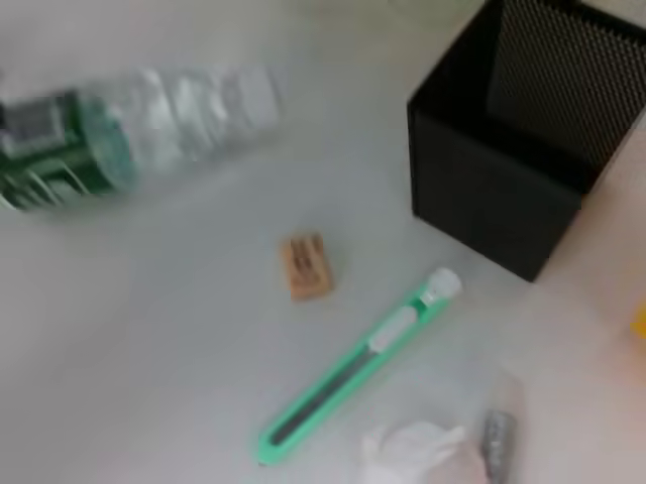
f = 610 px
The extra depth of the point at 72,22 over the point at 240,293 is 97 mm.
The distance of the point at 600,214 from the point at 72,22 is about 354 mm.
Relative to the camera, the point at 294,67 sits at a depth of 373 mm.
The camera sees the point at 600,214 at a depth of 309 mm.
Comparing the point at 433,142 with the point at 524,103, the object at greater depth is the point at 524,103.
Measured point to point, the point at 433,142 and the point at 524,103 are 89 mm apart.
